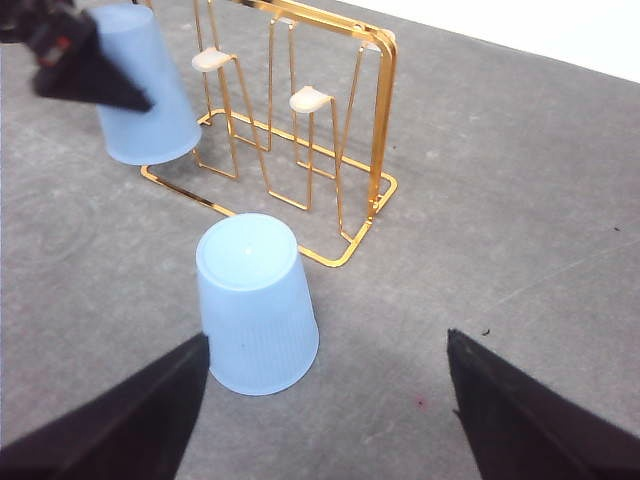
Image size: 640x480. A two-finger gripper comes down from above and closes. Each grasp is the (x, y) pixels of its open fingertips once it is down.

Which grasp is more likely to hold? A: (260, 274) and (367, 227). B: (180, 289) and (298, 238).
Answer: B

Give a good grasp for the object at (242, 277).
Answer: [[181, 306], [322, 281]]

